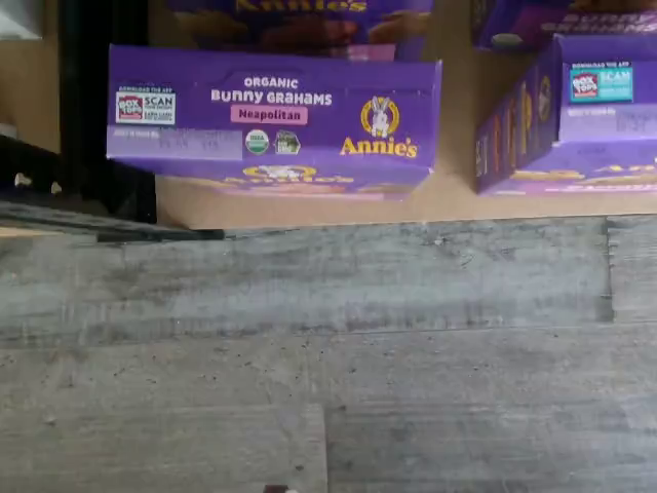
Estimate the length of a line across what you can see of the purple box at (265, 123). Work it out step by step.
Real size ≈ 13.5 cm
Edge pixels: (109, 115), (437, 133)
Apparent size = √((437 - 109)² + (133 - 115)²) = 328 px
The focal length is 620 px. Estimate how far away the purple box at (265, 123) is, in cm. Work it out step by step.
Distance = focal length × real size / apparent size = 620 × 13.5 / 328 = 25.5 cm
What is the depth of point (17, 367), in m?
0.54
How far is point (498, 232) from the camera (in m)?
0.52
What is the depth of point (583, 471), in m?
0.51
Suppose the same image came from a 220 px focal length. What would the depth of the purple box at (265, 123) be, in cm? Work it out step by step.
Distance = focal length × real size / apparent size = 220 × 13.5 / 328 = 9.1 cm
